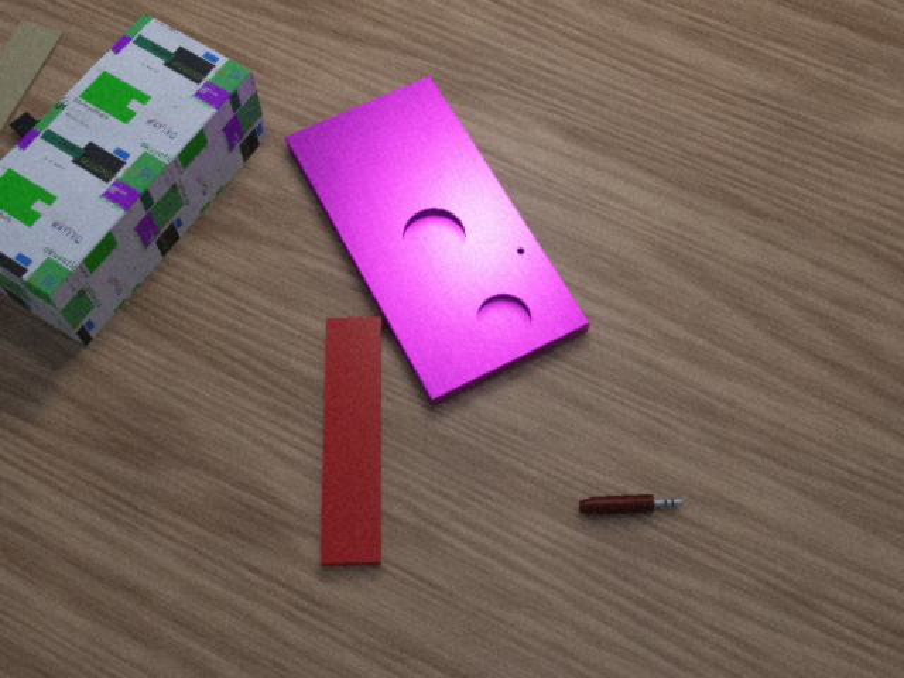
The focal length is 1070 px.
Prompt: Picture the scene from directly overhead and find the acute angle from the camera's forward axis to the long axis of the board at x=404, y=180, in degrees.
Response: Approximately 29°.

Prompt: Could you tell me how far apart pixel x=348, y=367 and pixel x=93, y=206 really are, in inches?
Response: Approximately 6 in.

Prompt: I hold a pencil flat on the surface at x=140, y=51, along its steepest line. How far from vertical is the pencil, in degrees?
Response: Approximately 90°.

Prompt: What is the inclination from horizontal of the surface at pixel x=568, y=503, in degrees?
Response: Approximately 0°.

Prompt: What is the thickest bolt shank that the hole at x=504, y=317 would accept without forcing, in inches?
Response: Approximately 1 in.

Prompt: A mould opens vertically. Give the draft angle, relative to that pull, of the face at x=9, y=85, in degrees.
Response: Approximately 90°.

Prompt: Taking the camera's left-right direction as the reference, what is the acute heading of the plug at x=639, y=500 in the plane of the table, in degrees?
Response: Approximately 3°.

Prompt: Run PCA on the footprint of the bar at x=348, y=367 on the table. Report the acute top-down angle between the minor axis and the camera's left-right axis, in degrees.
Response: Approximately 3°.

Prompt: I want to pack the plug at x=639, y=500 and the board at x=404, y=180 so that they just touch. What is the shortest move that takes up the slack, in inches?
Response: Approximately 3 in.

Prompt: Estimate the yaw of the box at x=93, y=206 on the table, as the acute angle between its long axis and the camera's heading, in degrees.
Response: Approximately 31°.

